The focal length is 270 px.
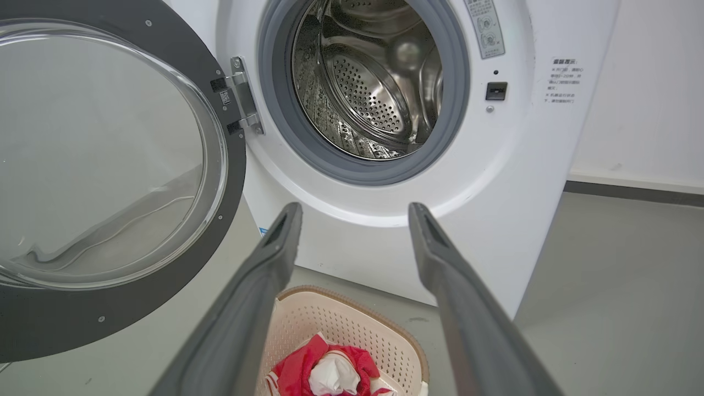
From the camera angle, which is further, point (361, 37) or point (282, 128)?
point (361, 37)

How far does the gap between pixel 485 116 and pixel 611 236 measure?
701 mm

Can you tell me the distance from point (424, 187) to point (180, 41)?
437 mm

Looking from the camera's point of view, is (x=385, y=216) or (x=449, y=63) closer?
(x=449, y=63)

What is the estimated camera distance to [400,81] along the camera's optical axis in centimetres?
75.0

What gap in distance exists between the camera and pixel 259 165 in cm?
57.7

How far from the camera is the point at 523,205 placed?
0.384m

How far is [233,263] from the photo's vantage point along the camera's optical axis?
2.713 ft

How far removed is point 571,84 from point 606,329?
1.830 ft

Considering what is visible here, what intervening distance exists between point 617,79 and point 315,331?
1010 mm

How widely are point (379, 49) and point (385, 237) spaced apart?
512 mm

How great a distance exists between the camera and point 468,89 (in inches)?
13.82

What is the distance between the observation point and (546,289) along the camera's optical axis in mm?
633

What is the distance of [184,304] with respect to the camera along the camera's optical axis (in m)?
0.733

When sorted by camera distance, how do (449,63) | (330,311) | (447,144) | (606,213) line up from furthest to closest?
(606,213) → (330,311) → (447,144) → (449,63)

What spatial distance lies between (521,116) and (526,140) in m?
0.031

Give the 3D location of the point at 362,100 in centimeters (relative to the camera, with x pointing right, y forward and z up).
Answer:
(3.7, 81.2, 28.5)

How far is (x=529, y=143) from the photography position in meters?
0.336

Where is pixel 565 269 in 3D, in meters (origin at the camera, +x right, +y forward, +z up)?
(0.545, 0.668, -0.186)

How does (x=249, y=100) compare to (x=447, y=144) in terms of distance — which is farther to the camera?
(x=249, y=100)

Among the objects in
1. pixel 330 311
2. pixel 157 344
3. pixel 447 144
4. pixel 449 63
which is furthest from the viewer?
pixel 157 344

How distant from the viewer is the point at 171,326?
0.679 meters

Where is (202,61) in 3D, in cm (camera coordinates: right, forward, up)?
(-23.1, 42.2, 21.1)
